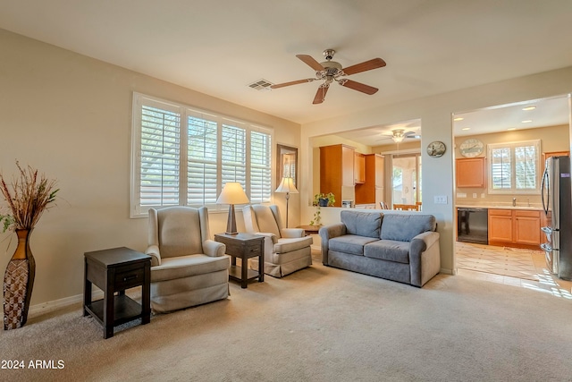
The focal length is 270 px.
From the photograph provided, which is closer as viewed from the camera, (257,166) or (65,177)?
(65,177)

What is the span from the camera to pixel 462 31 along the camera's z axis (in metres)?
2.61

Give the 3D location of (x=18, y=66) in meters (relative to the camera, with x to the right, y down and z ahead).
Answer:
(-2.73, -1.27, 2.71)

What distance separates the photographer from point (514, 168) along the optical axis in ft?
20.9

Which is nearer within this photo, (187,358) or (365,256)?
(187,358)

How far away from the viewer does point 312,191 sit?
6.14 meters

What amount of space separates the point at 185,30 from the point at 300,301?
3.12m

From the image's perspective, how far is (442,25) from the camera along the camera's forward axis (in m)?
2.52

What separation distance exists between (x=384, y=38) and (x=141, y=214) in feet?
11.7

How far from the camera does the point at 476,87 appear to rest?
3.94 metres

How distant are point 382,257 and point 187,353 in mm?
2818

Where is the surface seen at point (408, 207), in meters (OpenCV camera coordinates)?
(2.82, 0.37, 6.11)

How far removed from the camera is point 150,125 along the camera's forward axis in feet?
11.9

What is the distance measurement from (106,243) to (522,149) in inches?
335

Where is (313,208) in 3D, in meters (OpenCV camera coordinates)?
(0.61, 0.40, 5.95)

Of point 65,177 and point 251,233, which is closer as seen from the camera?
point 65,177

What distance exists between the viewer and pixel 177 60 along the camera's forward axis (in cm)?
321

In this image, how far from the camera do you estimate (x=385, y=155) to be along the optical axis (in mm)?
8125

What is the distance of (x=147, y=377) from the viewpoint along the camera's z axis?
1804 mm

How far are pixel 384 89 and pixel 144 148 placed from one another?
359 cm

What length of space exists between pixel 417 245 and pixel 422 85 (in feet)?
7.64

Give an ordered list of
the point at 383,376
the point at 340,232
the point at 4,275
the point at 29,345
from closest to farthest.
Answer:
1. the point at 383,376
2. the point at 29,345
3. the point at 4,275
4. the point at 340,232

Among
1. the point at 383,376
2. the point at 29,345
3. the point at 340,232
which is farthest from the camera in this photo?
the point at 340,232
